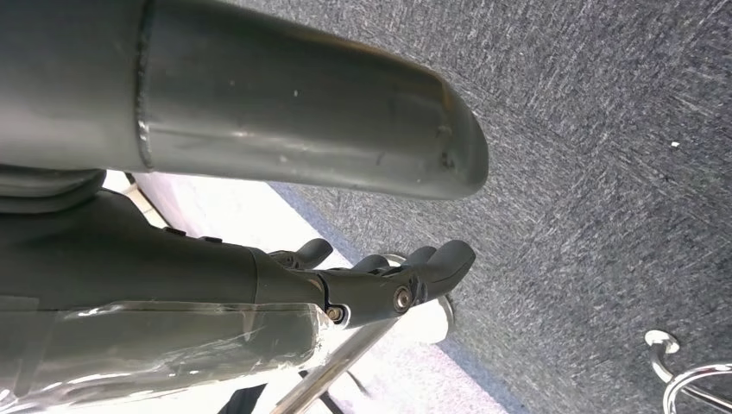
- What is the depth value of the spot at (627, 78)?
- About 438 millimetres from the camera.
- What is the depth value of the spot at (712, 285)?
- About 490 millimetres from the camera.
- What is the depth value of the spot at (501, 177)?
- About 622 millimetres from the camera.
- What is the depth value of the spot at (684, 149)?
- About 437 millimetres from the camera.
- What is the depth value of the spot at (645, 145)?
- About 461 millimetres from the camera.
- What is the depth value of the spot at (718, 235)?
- About 457 millimetres from the camera.
